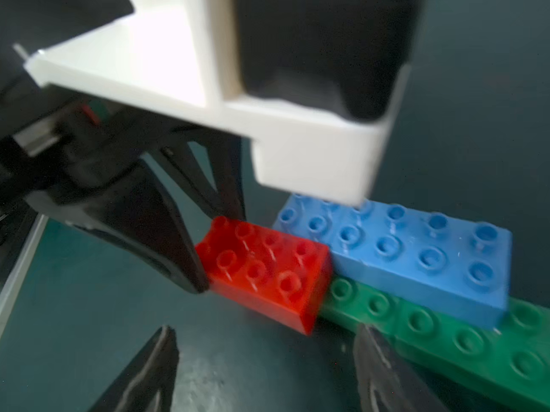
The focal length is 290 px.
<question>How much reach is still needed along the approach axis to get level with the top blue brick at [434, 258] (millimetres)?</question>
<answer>It's 31mm.</answer>
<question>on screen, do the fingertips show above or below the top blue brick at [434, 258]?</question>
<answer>The fingertips appear below the top blue brick at [434, 258] in the 2D image.</answer>
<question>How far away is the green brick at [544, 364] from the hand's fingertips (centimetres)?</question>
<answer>About 9.8cm from the green brick at [544, 364].</answer>
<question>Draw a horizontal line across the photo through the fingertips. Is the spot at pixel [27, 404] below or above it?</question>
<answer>The spot at pixel [27, 404] appears below the fingertips in the photo.</answer>
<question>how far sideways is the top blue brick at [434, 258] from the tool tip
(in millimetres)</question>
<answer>It comes to 69mm right.</answer>
